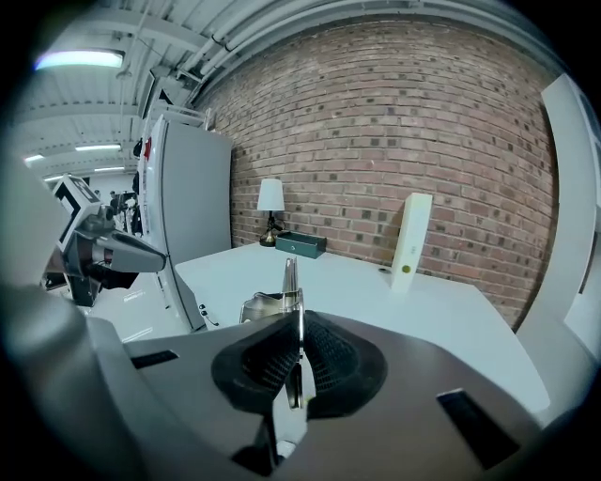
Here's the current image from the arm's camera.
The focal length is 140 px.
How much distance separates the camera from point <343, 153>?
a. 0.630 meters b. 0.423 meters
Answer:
a.
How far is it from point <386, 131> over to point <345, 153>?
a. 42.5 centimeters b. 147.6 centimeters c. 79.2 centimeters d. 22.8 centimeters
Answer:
d.
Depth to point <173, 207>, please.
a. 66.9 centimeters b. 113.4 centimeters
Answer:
a.
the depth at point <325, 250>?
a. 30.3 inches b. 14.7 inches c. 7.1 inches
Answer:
a.
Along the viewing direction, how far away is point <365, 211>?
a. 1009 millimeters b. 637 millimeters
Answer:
b.
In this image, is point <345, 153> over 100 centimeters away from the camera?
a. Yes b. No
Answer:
b.
